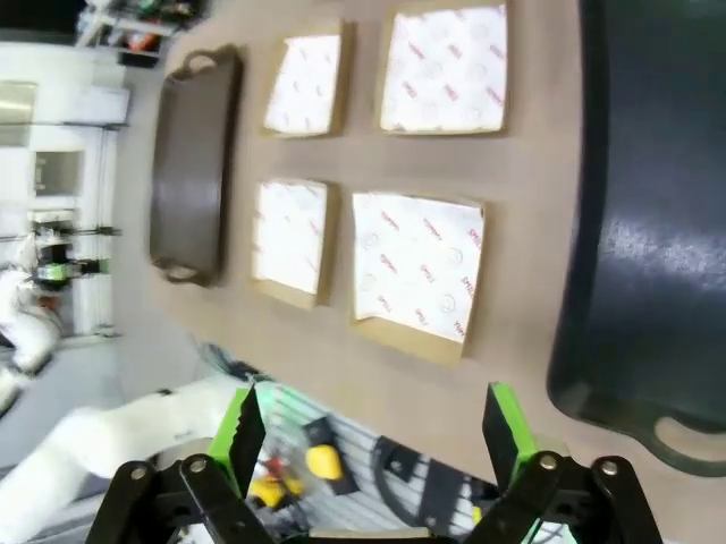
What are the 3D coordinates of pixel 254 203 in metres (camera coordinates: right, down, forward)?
(-0.153, -0.110, 0.556)

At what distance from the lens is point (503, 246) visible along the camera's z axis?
344 millimetres

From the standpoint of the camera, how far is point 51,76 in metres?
2.705

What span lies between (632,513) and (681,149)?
0.926 ft

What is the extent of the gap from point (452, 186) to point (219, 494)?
1.113 feet

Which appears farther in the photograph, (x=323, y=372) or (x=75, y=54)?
(x=75, y=54)

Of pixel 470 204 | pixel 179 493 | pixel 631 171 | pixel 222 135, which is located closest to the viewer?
pixel 179 493

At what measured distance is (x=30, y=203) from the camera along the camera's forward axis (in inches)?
110.58

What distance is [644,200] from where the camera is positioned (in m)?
0.257

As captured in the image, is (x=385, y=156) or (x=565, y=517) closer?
(x=565, y=517)

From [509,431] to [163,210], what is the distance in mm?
795

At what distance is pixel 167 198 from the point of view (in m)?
0.734

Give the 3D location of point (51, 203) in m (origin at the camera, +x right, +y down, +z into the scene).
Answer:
(-2.885, -0.724, 2.981)

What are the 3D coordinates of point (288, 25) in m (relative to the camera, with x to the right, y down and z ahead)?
(-0.105, -0.358, 0.492)

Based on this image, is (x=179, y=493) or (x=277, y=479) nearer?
(x=179, y=493)

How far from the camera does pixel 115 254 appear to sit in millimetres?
3443

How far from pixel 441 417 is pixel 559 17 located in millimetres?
399

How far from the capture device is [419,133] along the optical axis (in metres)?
0.370

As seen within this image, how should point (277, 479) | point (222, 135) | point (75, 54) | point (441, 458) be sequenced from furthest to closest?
point (75, 54)
point (277, 479)
point (222, 135)
point (441, 458)

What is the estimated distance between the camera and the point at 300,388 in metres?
0.528

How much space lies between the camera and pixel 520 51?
0.308 metres

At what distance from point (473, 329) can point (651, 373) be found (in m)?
0.166

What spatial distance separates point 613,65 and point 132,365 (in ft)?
13.019
